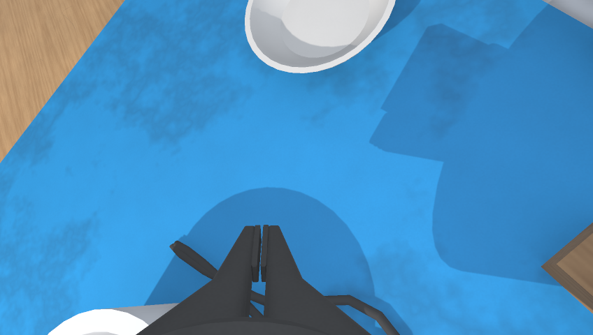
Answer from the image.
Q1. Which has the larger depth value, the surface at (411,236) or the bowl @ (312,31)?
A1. The farther one is the bowl @ (312,31).

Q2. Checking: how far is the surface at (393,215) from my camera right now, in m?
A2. 0.162 meters or so.

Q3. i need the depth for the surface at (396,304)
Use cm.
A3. The surface at (396,304) sits about 15.2 centimeters away.

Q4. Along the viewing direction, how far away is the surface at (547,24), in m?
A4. The surface at (547,24) sits about 0.160 meters away.

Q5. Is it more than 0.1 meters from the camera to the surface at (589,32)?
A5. yes

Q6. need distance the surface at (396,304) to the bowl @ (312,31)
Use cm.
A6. Roughly 13.6 centimeters.

